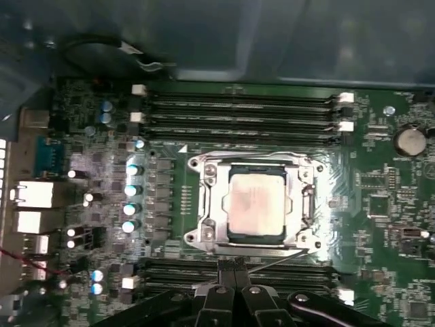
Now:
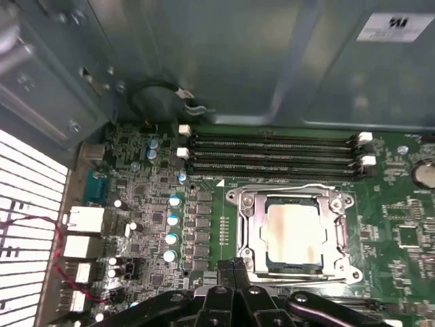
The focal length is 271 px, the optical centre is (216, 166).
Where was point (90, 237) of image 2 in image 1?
[41, 212]
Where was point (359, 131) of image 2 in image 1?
[343, 90]
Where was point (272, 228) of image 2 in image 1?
[235, 198]
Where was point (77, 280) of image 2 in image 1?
[37, 251]
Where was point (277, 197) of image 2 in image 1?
[243, 166]
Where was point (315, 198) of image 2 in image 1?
[283, 167]
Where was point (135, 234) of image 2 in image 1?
[94, 203]
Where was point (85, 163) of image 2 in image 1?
[31, 131]
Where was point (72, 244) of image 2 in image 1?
[24, 220]
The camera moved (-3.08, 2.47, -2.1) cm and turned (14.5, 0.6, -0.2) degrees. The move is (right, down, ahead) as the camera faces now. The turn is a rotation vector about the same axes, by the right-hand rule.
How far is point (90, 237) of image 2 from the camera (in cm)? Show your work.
Same point in image 1: (41, 212)
Lens distortion: small
With the camera's turn undone = (41, 212) rotated by (-14.5, -0.6, 0.2) degrees = (22, 287)
Shift in x = 22 - 90 = -68 px
Pixels from centre = 22 - 216 = -194 px
Depth = (focal length * move right - pixels from centre * move ahead) / shift = (271 * (-3.08) - (-194) * (-2.1)) / (-68) = (-834.68 - 407.4) / (-68) = -1242.08 / (-68) = 18.3 cm
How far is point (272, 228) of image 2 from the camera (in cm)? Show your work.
Same point in image 1: (235, 198)
Lens distortion: small
With the camera's turn undone = (235, 198) rotated by (-14.5, -0.6, 0.2) degrees = (233, 271)
Shift in y = 271 - 228 = 43 px
Pixels from centre = 271 - 166 = 105 px
Depth = (focal length * move down - pixels from centre * move ahead) / shift = (271 * 2.47 - 105 * (-2.1)) / 43 = (669.37 - (-220.5)) / 43 = 889.87 / 43 = 20.7 cm
